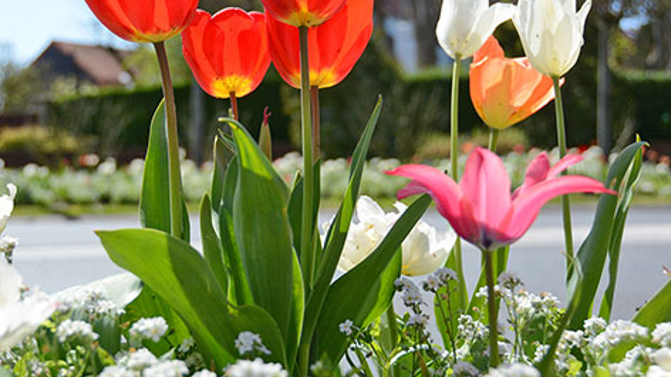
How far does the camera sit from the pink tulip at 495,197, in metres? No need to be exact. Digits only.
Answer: 0.69
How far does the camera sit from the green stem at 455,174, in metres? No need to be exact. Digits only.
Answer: 0.90
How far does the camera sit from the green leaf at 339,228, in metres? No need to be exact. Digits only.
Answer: 0.78
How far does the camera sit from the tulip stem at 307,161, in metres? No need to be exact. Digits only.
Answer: 0.75
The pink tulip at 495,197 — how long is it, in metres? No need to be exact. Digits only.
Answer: 0.11
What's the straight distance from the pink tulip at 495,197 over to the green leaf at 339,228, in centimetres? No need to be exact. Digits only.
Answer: 12
